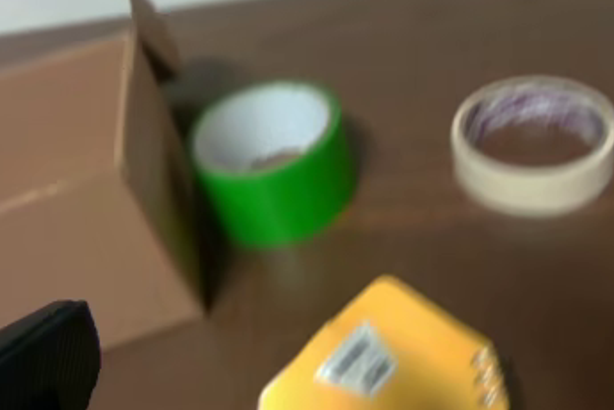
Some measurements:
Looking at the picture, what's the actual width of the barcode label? ~2.3 cm
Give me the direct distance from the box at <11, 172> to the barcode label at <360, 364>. ~26.0 cm
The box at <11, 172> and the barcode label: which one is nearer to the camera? the barcode label
